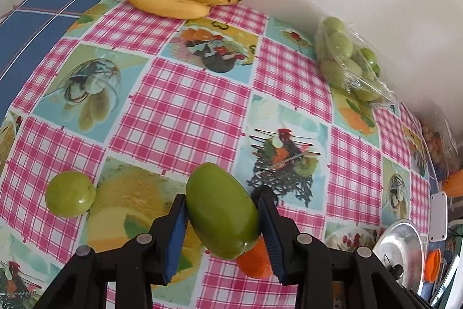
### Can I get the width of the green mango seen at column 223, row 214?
To grasp the green mango seen at column 223, row 214, the gripper must open about 0.033 m.

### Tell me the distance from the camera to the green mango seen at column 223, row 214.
The green mango seen at column 223, row 214 lies at roughly 0.096 m from the camera.

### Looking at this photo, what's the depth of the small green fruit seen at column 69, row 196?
The small green fruit seen at column 69, row 196 lies at roughly 0.129 m from the camera.

